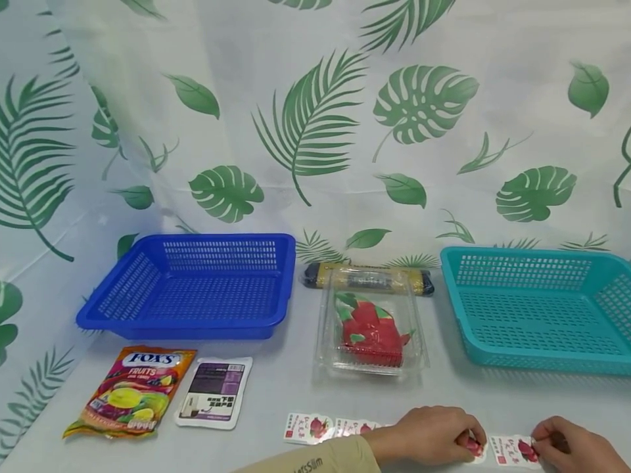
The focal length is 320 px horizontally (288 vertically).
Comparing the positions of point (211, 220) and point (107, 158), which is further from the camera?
point (211, 220)

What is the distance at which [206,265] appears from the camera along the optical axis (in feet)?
2.491

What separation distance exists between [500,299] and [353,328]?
35.6 centimetres

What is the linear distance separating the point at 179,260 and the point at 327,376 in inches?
17.74

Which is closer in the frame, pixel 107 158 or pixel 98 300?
pixel 107 158

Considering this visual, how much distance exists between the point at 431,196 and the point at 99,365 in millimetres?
701

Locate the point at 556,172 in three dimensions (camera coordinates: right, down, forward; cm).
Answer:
(41.6, -12.2, 53.6)

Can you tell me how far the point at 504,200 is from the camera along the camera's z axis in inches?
22.79

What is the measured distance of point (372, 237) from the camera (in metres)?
0.681

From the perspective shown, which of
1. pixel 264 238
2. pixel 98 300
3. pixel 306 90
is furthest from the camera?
pixel 264 238

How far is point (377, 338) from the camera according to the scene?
498mm

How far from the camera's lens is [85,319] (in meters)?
0.535

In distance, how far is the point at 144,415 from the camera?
0.474 metres

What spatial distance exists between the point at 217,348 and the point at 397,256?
429 mm

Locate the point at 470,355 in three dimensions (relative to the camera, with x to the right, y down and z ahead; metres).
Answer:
(0.272, 0.232, 0.549)

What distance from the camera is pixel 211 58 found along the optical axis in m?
0.485

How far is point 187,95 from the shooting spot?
1.683 feet

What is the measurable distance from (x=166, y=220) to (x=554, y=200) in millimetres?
805

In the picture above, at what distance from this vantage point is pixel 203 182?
2.043 ft

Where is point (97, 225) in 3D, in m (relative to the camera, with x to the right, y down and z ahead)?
(-0.395, -0.022, 0.588)

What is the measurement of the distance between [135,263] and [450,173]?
2.157ft

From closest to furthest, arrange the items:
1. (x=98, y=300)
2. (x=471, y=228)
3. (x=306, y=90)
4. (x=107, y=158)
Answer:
(x=306, y=90), (x=107, y=158), (x=98, y=300), (x=471, y=228)

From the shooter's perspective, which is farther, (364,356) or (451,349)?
(451,349)
